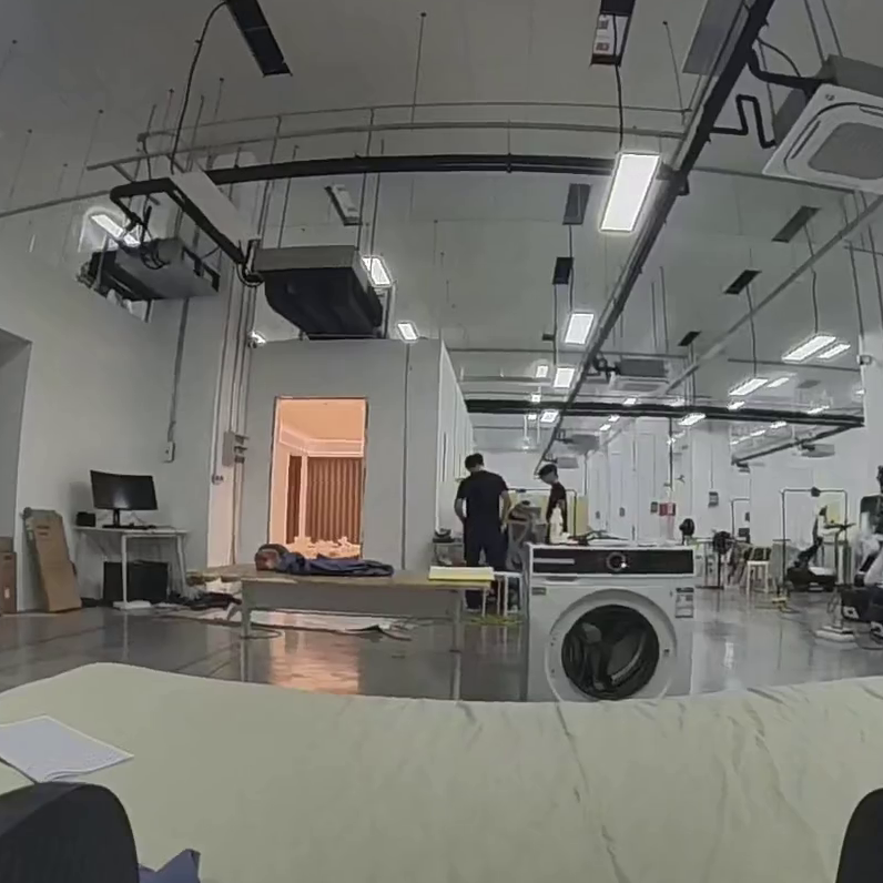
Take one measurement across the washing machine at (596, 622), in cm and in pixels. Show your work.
Actual size ≈ 59.6 cm
Edge pixels: (526, 622), (691, 624)
Size in pixels = √((691 − 526)² + (624 − 622)²) = 165 px
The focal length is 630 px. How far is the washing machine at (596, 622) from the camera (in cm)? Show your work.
Depth = focal length × actual size / size in pixels = 630 × 59.6 / 165 = 227.6 cm
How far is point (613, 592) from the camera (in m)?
2.138
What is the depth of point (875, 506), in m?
5.567
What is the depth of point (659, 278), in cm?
937.7
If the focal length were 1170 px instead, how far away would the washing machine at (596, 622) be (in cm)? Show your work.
Depth = focal length × actual size / size in pixels = 1170 × 59.6 / 165 = 422.6 cm
